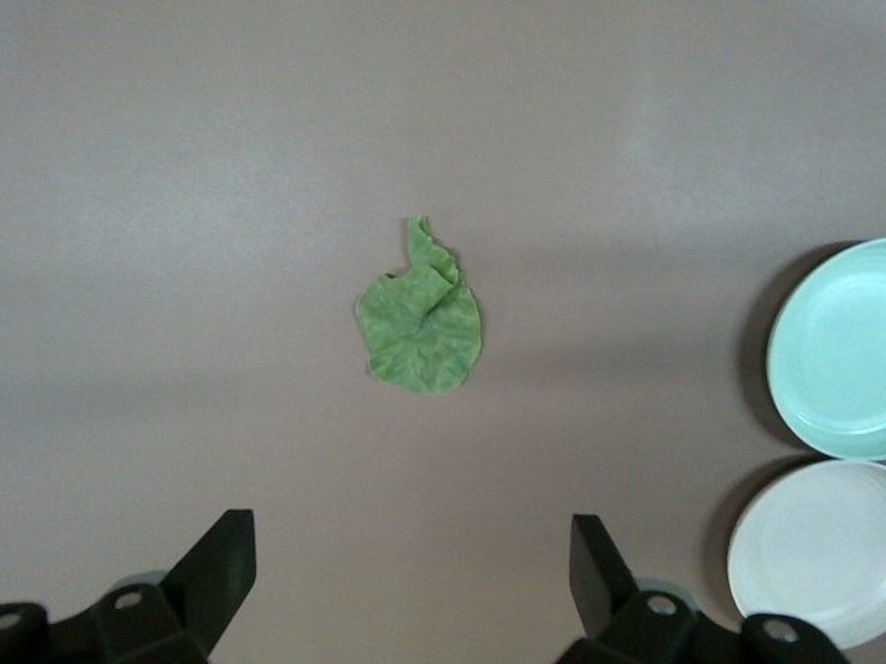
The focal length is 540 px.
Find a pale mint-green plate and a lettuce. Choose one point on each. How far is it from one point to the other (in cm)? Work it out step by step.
Pale mint-green plate: at (845, 347), depth ≈ 47.7 cm
Lettuce: at (421, 324), depth ≈ 45.9 cm
Offset across the image ≈ 38.0 cm
Depth offset = 47.7 - 45.9 = 1.8 cm
Distance = √(offset across the image² + depth offset²) = √(38.0² + 1.8²) = 38.0 cm
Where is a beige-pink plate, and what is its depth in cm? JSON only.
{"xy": [816, 552], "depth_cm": 51.3}
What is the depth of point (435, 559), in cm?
50.9
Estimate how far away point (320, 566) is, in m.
0.506
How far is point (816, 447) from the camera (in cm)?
47.0
